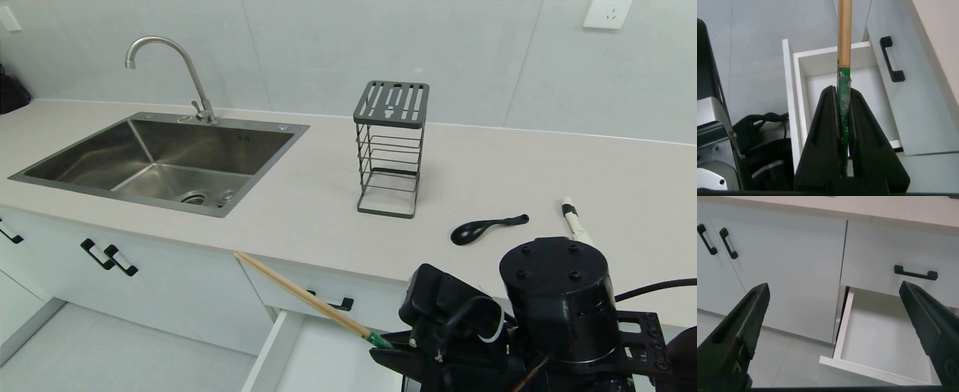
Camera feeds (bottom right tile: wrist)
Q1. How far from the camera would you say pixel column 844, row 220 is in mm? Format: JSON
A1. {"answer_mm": 407}

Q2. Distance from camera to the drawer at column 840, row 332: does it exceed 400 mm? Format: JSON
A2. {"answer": true}

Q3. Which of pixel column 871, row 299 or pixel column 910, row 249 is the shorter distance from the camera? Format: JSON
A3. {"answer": "pixel column 910, row 249"}

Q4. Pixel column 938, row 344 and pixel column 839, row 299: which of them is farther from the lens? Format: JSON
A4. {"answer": "pixel column 839, row 299"}

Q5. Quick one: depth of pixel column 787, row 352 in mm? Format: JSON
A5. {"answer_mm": 964}

